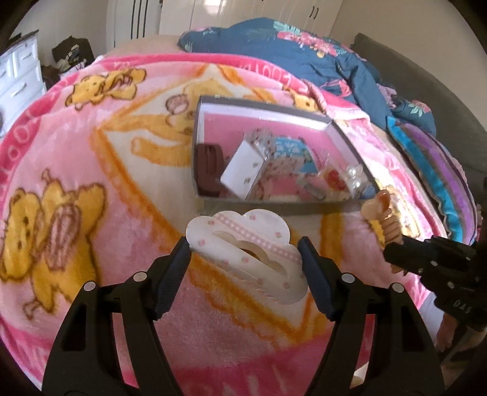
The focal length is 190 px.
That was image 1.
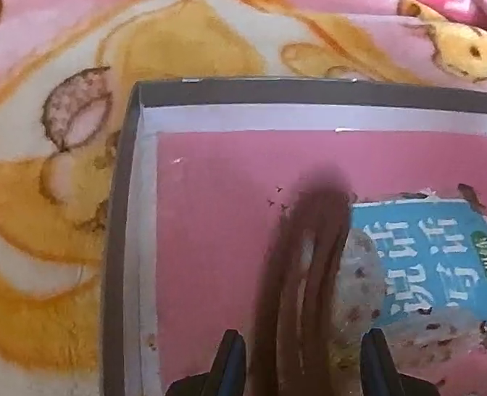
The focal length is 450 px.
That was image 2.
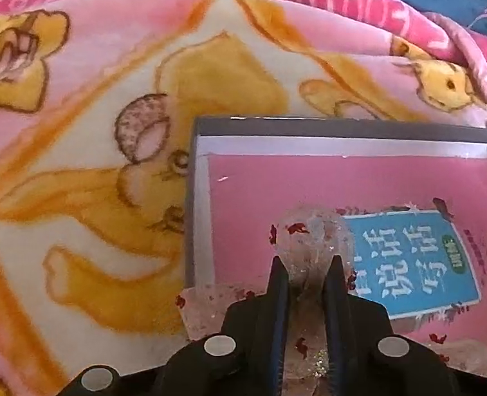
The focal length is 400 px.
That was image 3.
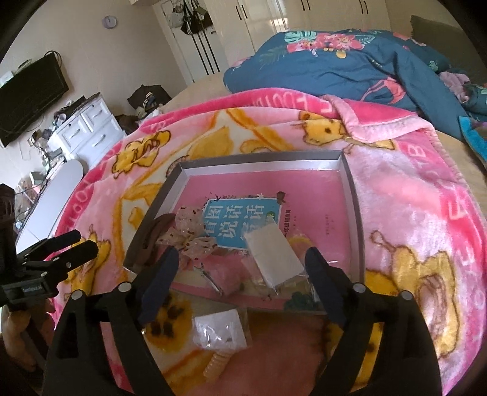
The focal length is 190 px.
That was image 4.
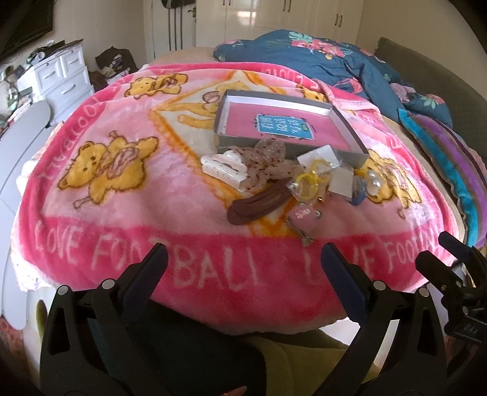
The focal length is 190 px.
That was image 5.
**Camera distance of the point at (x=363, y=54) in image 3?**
16.6 in

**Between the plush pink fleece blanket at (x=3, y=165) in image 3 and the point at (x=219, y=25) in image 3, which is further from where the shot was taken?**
The point at (x=219, y=25) in image 3

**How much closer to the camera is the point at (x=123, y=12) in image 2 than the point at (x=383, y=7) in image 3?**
2.2 in

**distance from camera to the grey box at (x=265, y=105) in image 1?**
13.4 in

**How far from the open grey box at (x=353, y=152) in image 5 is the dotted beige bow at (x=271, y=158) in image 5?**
6.7 in

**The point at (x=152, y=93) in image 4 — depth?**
67.3 in

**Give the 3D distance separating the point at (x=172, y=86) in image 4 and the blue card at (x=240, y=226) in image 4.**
122.4 in

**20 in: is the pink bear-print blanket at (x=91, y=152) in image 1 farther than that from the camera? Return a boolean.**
False

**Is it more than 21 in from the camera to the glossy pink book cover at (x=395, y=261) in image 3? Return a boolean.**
False

